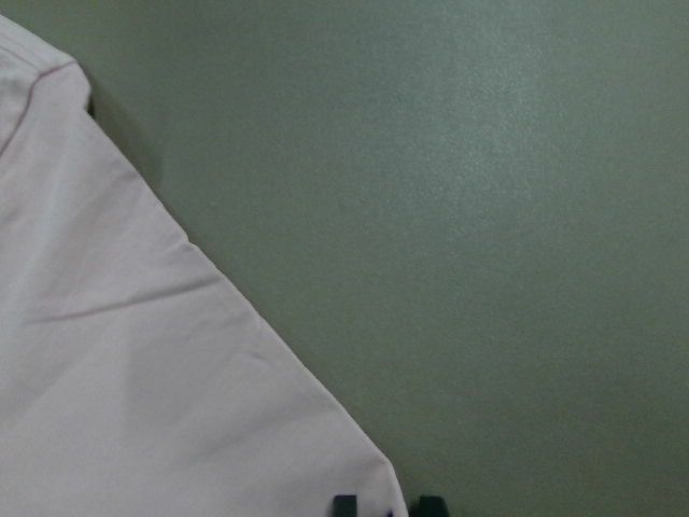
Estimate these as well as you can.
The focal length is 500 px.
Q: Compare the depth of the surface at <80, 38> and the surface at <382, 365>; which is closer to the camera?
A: The surface at <382, 365>.
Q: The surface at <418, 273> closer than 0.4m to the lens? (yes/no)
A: Yes.
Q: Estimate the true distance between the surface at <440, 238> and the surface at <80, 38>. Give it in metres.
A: 0.159m.
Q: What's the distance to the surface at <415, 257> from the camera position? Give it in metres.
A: 0.170m.
